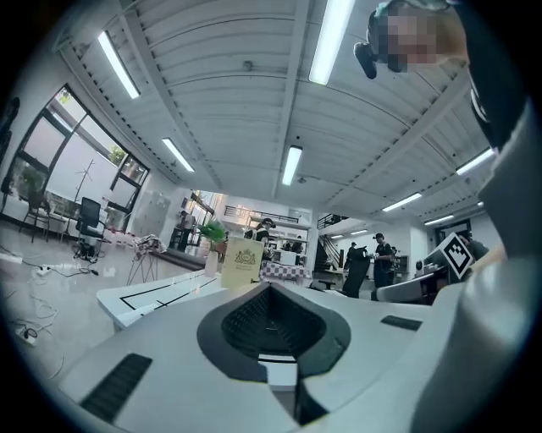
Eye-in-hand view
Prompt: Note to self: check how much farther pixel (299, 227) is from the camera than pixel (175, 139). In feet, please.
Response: 5.3 ft

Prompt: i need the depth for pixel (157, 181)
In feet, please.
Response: 10.3 ft

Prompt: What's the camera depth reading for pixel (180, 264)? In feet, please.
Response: 10.2 ft

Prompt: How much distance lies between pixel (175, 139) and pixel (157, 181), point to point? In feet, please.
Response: 5.7 ft

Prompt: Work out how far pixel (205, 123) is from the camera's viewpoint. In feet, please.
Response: 6.3 ft

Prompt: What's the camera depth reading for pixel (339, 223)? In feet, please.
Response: 16.3 ft

